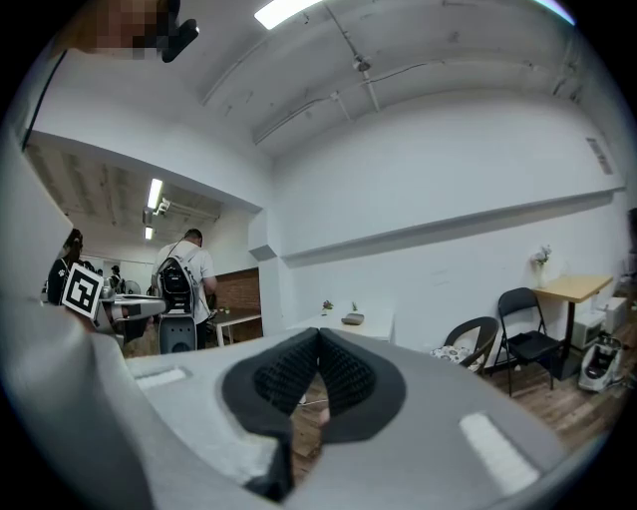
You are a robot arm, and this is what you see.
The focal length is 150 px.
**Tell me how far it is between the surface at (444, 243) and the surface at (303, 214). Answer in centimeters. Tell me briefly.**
The 3D distance between the surface at (444, 243) and the surface at (303, 214) comes to 152.8cm.

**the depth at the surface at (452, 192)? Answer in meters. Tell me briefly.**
The surface at (452, 192) lies at roughly 0.988m from the camera.

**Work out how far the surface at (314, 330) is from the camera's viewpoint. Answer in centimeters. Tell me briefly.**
From where the picture was taken, the surface at (314, 330) is about 10.6cm away.

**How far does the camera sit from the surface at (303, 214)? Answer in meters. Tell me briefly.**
The estimated depth of the surface at (303, 214) from the camera is 1.780m.

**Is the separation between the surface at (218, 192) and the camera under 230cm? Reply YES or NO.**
YES

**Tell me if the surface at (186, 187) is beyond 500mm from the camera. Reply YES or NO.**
YES

